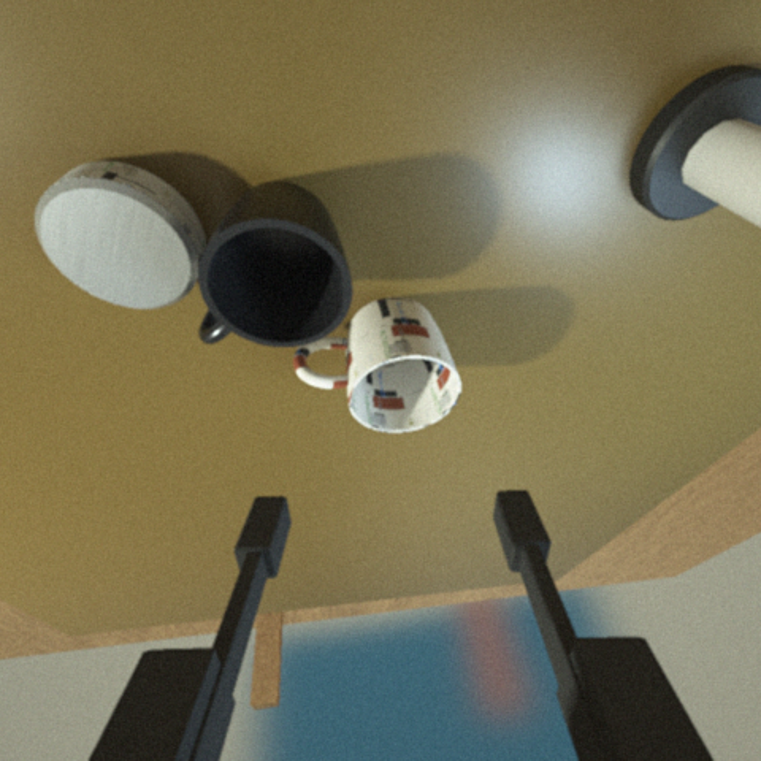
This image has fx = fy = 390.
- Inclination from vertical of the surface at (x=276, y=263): 90 deg
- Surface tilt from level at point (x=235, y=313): 86 deg
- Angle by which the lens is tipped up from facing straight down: 47 deg
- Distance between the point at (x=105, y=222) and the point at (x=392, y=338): 18.5 cm
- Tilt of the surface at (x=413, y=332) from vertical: 2 deg
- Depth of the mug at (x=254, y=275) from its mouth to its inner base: 6.7 cm
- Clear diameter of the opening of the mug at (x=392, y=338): 8.4 cm
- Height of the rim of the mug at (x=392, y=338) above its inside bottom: 7.6 cm
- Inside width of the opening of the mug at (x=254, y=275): 7.6 cm
